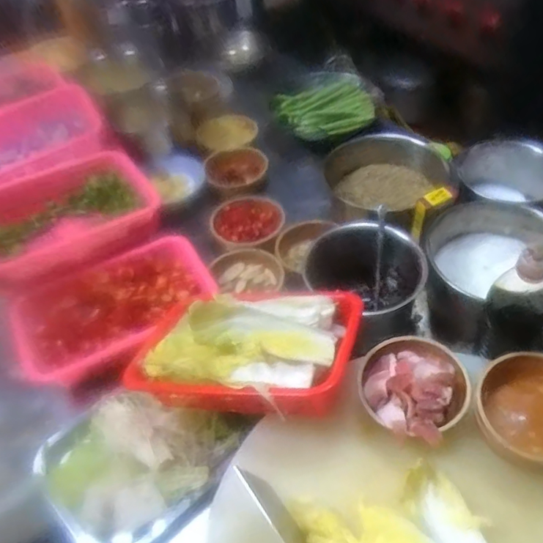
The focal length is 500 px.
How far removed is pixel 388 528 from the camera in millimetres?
409

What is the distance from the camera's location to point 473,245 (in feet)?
2.31

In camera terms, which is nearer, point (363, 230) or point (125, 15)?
point (363, 230)

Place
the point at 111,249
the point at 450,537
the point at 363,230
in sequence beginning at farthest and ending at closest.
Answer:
the point at 111,249, the point at 363,230, the point at 450,537

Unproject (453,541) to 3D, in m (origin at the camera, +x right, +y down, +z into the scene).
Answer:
(0.159, 0.236, 0.405)

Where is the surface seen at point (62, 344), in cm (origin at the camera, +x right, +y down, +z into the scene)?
(-26.8, 9.6, 67.6)

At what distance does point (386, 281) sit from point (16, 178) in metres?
0.56

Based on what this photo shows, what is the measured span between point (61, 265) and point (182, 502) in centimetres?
37.1

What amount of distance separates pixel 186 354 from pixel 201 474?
13.5 centimetres

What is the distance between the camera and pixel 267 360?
0.50 metres

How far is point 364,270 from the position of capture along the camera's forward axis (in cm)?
68.6

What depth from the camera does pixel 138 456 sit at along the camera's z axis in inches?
22.27

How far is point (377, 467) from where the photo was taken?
462 mm

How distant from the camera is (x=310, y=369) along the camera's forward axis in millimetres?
482

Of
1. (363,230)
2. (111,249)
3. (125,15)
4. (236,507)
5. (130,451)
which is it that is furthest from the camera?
(125,15)

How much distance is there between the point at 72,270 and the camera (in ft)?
2.38

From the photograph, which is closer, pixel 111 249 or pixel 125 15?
pixel 111 249

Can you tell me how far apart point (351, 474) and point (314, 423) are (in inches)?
2.45

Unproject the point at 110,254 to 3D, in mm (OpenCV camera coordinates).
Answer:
(-227, -22, 744)

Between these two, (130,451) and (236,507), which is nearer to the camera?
(236,507)

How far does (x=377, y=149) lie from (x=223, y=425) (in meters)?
0.51

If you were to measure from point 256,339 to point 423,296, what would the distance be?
29.8 centimetres

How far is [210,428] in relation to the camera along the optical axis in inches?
23.44
